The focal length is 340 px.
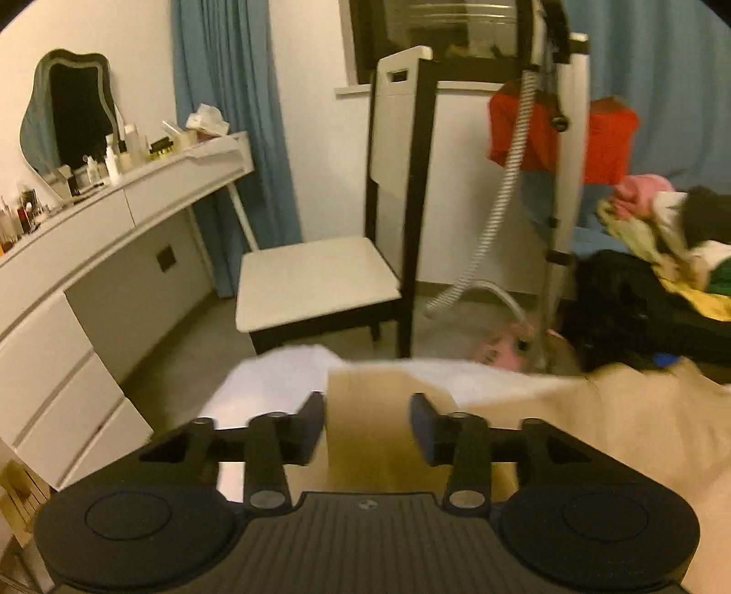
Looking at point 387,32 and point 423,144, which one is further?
point 387,32

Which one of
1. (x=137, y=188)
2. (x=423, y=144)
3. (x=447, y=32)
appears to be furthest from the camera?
(x=447, y=32)

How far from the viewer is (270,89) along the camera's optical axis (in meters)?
1.025

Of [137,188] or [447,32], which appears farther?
[447,32]

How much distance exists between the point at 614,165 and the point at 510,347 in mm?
548

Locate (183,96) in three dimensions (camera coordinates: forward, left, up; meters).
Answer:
(1.017, 0.740, 0.894)

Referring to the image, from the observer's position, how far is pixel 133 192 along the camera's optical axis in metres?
0.655

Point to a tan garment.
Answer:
(617, 434)

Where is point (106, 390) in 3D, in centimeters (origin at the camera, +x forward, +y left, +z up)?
(64.5, 63.9, -17.9)

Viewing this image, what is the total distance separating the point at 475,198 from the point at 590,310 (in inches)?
22.95

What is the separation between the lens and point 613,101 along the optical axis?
0.468 m

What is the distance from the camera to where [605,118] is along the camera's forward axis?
1.601ft

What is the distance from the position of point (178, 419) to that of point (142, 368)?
36.9cm

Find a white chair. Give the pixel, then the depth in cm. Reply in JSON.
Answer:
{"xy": [315, 279], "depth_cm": 81.4}

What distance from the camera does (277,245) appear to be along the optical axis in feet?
4.633

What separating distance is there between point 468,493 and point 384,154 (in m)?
0.784

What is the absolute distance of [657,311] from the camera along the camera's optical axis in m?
0.520

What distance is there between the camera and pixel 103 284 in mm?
925

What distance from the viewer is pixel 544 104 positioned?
1.567ft
